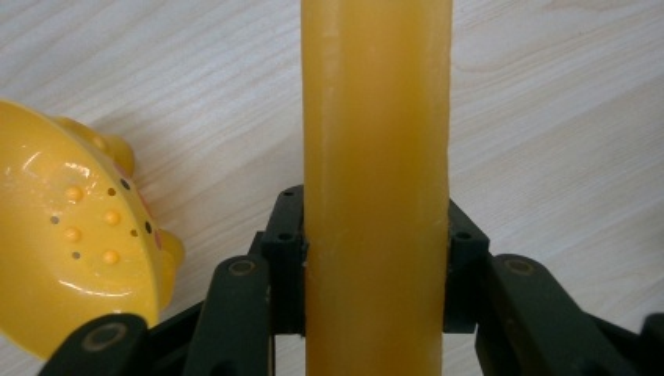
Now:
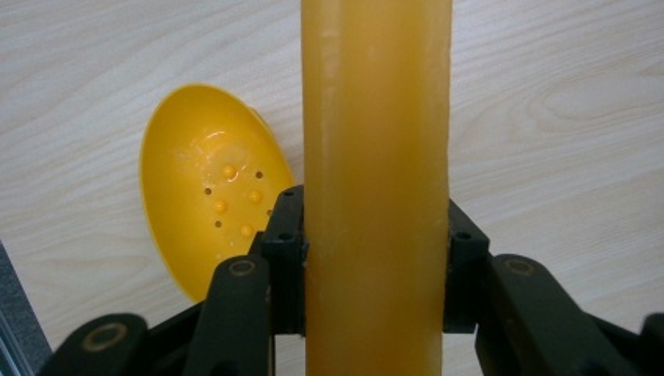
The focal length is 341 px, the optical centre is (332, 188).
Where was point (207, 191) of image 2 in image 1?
[53, 220]
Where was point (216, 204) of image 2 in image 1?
[68, 233]
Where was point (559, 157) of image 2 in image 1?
[471, 116]
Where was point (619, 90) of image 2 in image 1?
[525, 30]
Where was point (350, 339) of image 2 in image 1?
moved
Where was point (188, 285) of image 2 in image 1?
[28, 336]
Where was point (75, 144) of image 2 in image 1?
out of view
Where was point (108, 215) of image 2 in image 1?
out of view
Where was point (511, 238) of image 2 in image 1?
hidden
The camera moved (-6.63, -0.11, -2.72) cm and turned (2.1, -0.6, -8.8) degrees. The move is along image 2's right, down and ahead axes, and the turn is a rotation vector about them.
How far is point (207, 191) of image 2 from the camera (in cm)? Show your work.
Same point in image 1: (53, 220)
Lens distortion: small
With the camera's turn undone = (53, 220) rotated by (-2.1, 0.6, 8.8) degrees = (56, 190)
Parallax in x = 56 - 207 = -151 px
Pixels from centre = 56 - 332 = -276 px
Depth = (focal length * move right - pixels from centre * move ahead) / parallax = (341 * (-6.63) - (-276) * (-2.72)) / (-151) = (-2260.83 - 750.72) / (-151) = -3011.55 / (-151) = 19.9 cm
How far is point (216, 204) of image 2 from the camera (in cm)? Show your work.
Same point in image 1: (68, 233)
Lens distortion: small
With the camera's turn undone = (68, 233) rotated by (-2.1, 0.6, 8.8) degrees = (68, 205)
Parallax in x = 68 - 216 = -148 px
Pixels from centre = 68 - 332 = -264 px
Depth = (focal length * move right - pixels from centre * move ahead) / parallax = (341 * (-6.63) - (-264) * (-2.72)) / (-148) = (-2260.83 - 718.08) / (-148) = -2978.91 / (-148) = 20.1 cm
